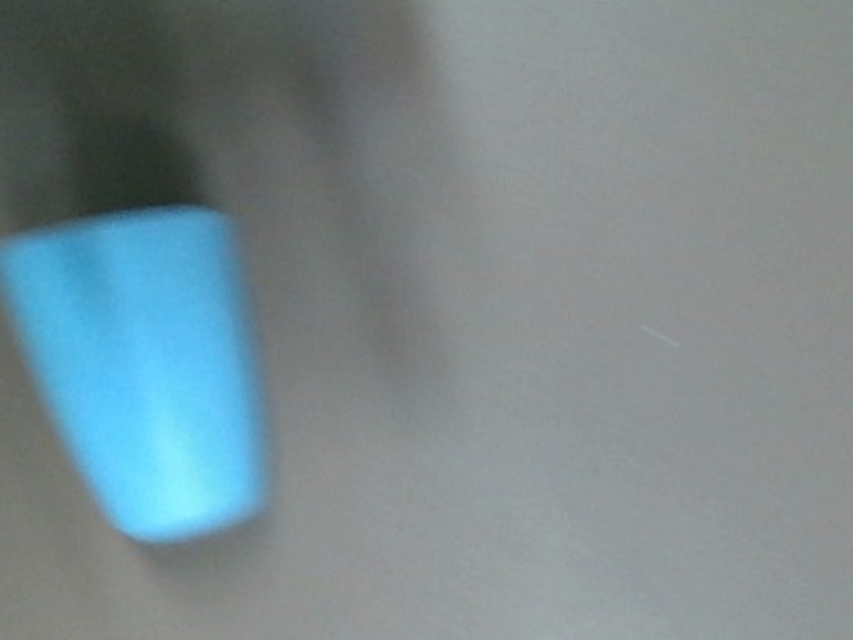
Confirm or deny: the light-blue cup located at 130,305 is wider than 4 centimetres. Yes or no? Yes.
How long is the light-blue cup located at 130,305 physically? Maybe 11.8 centimetres.
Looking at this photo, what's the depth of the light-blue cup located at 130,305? Maybe 28.6 centimetres.
